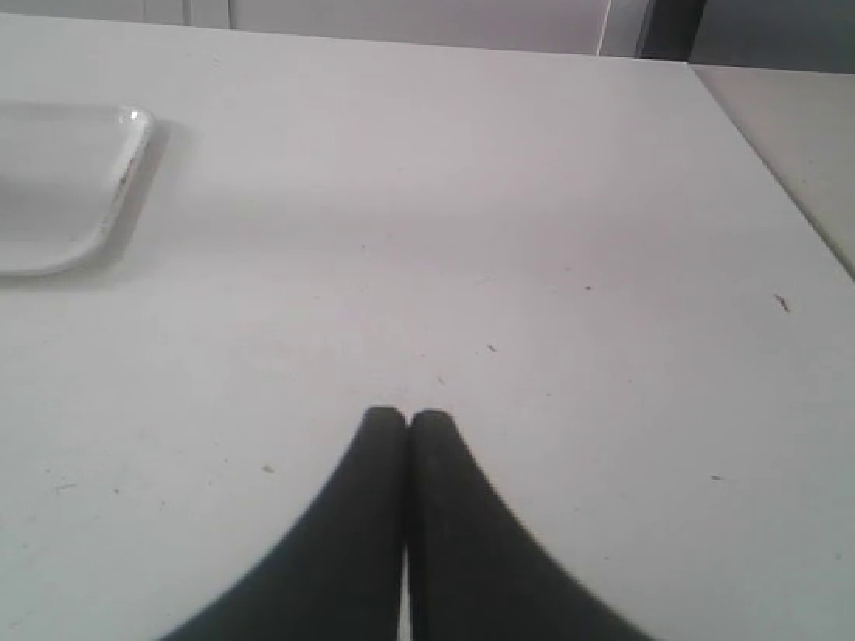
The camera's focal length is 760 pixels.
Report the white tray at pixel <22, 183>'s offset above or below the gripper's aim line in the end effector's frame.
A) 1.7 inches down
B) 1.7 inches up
A
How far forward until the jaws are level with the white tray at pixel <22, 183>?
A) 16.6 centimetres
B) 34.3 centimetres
B
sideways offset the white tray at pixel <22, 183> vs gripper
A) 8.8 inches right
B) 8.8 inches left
B
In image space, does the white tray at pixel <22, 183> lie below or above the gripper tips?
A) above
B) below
A
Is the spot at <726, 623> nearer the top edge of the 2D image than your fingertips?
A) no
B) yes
A
